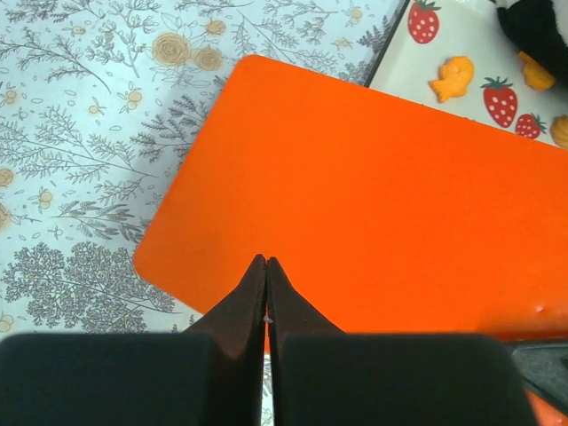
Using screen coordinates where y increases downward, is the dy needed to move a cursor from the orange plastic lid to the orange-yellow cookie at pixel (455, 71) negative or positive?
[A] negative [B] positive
[A] negative
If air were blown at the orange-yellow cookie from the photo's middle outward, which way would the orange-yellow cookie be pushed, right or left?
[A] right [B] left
[A] right
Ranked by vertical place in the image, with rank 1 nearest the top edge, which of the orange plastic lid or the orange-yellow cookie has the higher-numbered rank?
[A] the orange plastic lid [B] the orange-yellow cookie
[A] the orange plastic lid
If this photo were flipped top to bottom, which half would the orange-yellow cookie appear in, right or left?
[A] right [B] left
[A] right
